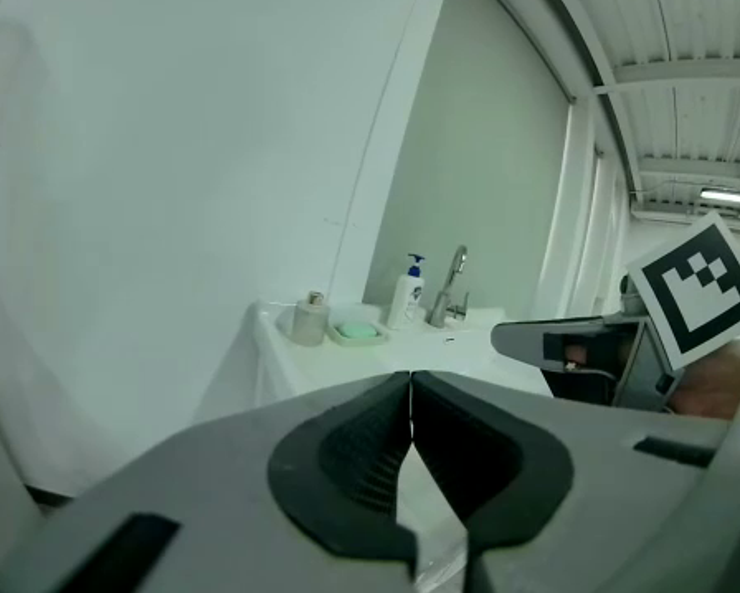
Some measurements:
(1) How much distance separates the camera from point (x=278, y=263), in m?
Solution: About 0.544 m
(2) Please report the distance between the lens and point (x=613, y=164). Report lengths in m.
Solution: About 1.792 m
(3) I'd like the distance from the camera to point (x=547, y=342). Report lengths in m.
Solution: About 0.139 m
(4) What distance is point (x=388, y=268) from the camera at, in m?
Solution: About 0.844 m
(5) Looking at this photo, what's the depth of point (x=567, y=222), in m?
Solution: About 1.483 m
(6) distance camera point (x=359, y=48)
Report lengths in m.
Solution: About 0.441 m
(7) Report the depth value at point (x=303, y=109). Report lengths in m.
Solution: About 0.452 m
